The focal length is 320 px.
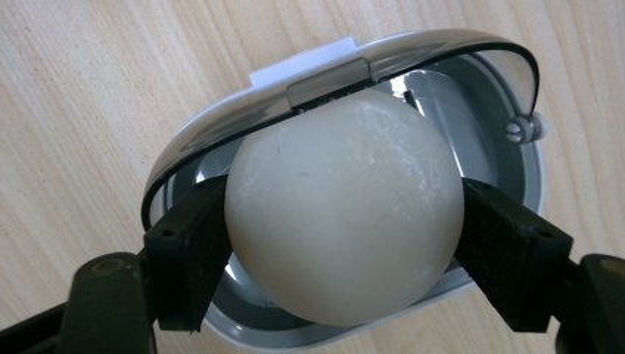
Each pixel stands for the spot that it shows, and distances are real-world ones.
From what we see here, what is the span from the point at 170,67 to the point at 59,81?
4.6 cm

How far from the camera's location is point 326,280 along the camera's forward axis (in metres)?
0.079

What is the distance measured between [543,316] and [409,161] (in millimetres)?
45

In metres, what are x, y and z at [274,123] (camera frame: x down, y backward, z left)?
(-0.013, -0.076, 0.009)

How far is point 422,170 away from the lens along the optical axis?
0.248 ft

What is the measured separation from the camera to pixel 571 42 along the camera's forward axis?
0.149m

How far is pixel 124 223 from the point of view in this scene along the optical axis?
14.7 centimetres

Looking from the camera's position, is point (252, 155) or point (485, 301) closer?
point (252, 155)

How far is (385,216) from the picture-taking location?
7.6cm

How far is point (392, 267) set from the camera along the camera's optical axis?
7.9 cm

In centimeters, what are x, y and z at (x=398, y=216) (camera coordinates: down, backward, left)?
(0.9, -7.7, -2.1)

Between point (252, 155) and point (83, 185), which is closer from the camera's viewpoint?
point (252, 155)

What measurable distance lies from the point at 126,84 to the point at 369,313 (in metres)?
0.132

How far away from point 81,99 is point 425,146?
142 millimetres

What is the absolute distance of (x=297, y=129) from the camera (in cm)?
7.4

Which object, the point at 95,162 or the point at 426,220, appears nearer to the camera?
the point at 426,220

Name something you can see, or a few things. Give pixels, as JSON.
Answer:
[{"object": "white oval case", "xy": [251, 328]}]

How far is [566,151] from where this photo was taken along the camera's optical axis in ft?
0.526
